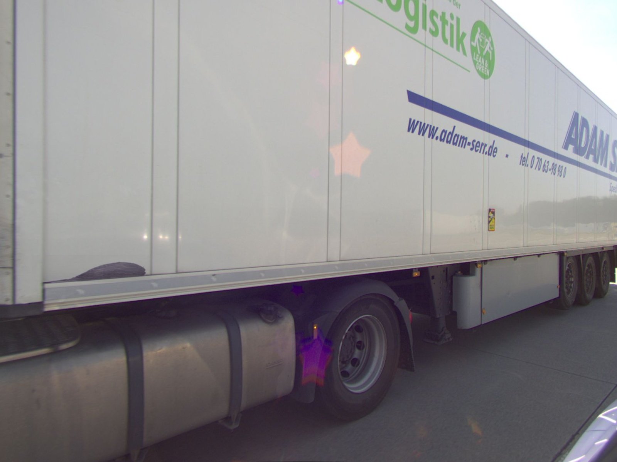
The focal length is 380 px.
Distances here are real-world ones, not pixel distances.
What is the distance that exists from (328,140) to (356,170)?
0.35 m

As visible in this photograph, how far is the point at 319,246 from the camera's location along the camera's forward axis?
2632 mm

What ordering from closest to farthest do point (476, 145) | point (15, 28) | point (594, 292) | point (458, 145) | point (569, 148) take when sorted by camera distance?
1. point (15, 28)
2. point (458, 145)
3. point (476, 145)
4. point (569, 148)
5. point (594, 292)

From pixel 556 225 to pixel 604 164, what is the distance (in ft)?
10.0

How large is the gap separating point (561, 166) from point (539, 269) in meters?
1.66

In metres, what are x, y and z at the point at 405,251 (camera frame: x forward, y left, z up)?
(3.26, -0.82, -0.16)

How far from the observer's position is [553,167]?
564 cm

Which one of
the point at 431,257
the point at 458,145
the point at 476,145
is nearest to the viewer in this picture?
the point at 431,257

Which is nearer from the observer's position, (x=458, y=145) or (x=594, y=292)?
(x=458, y=145)

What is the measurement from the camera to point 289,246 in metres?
2.45

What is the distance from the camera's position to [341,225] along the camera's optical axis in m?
2.76

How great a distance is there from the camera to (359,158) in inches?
114

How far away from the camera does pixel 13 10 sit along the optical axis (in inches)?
60.8

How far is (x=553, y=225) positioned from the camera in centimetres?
581

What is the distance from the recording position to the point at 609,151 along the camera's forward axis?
786cm

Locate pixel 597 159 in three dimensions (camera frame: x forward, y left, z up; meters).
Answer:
(7.37, -5.52, 1.31)

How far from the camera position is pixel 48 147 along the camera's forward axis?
63.7 inches

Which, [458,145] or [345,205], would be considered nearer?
[345,205]

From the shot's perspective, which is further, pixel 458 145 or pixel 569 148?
pixel 569 148

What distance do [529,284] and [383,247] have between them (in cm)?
336

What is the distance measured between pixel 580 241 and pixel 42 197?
7.64 metres

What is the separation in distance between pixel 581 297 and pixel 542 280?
2.68 m

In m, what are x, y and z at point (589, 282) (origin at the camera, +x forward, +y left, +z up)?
(7.39, -5.36, -0.95)
